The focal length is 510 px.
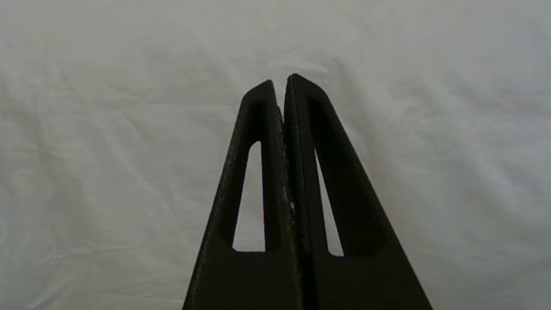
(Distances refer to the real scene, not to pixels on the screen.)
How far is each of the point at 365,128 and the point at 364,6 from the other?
0.11 metres

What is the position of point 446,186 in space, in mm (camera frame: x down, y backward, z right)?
(23, -401, 131)

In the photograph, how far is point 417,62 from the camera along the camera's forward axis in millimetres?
425

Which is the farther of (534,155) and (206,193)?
(206,193)

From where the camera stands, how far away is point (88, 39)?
1.506ft

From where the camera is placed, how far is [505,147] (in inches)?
15.36

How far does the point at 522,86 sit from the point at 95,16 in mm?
378

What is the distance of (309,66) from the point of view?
431 mm

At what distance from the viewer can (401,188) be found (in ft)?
1.37

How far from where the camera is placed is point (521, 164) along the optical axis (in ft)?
1.27

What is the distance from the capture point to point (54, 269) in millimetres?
463

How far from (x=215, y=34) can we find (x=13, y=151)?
219 millimetres

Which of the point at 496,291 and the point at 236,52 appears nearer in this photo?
the point at 496,291

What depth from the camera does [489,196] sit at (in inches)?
15.44

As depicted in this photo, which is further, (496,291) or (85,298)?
(85,298)

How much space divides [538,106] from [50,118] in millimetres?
405

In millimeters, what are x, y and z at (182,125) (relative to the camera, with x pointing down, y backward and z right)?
(-27, -442, -81)

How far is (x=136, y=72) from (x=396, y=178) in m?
0.24

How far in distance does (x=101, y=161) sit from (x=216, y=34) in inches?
6.08

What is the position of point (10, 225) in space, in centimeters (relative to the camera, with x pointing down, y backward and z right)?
(6.6, -46.6, -24.8)

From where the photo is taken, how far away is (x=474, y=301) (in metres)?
0.40
